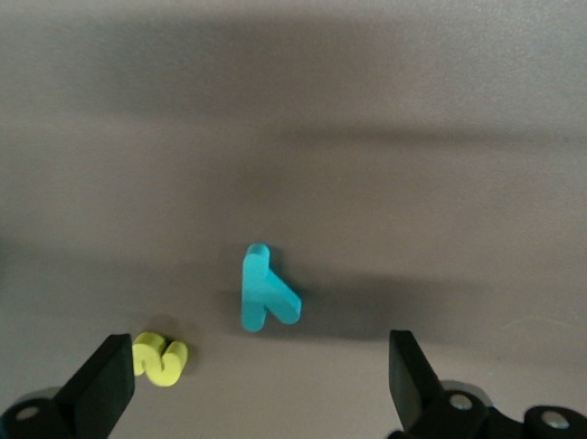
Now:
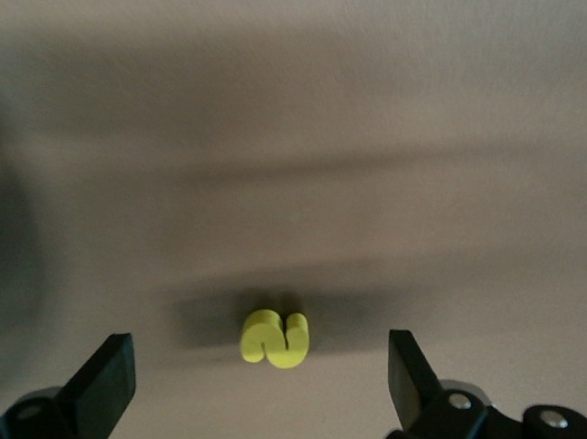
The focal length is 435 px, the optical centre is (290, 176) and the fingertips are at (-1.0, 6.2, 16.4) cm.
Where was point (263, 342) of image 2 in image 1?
[143, 360]
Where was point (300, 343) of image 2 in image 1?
[175, 367]
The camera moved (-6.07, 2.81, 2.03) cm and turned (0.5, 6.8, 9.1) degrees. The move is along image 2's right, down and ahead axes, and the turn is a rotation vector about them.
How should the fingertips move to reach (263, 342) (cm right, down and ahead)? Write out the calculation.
In image 1: (143, 360)
Lens distortion: small
Corrected for the turn = (143, 360) rotated by (-0.5, -6.8, -9.1) degrees = (116, 399)
Disparity in x = 116 − 263 = -147 px
Pixels from centre = 116 − 290 = -174 px
Depth = (focal length × move right − pixels from centre × move ahead) ÷ disparity = (435 × (-6.07) − (-174) × 2.03) ÷ (-147) = (-2640.45 − (-353.22)) ÷ (-147) = -2287.23 ÷ (-147) = 15.6 cm
Right of the camera = (x − centre x) × depth ÷ focal length = (263 − 290) × 15.6 ÷ 435 = -1.0 cm
Down from the camera = (y − centre y) × depth ÷ focal length = (342 − 176) × 15.6 ÷ 435 = 6.0 cm
Offset = (right, down, depth) − fingertips = (-1.0, 6.0, 15.6) − (-1.0, 6.2, 16.4) = (0.0, -0.2, -0.8) cm
Would the fingertips close on that exact spot? yes
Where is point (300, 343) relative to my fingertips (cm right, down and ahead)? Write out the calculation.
In image 1: (175, 367)
Lens distortion: small
Corrected for the turn = (175, 367) rotated by (-0.5, -6.8, -9.1) degrees = (151, 399)
Disparity in x = 151 − 300 = -149 px
Pixels from centre = 151 − 290 = -139 px
Depth = (focal length × move right − pixels from centre × move ahead) ÷ disparity = (435 × (-6.07) − (-139) × 2.03) ÷ (-149) = (-2640.45 − (-282.17)) ÷ (-149) = -2358.28 ÷ (-149) = 15.8 cm
Right of the camera = (x − centre x) × depth ÷ focal length = (300 − 290) × 15.8 ÷ 435 = 0.4 cm
Down from the camera = (y − centre y) × depth ÷ focal length = (343 − 176) × 15.8 ÷ 435 = 6.1 cm
Offset = (right, down, depth) − fingertips = (0.4, 6.1, 15.8) − (-1.0, 6.2, 16.4) = (1.4, -0.1, -0.6) cm
Would the fingertips close on that exact spot? yes
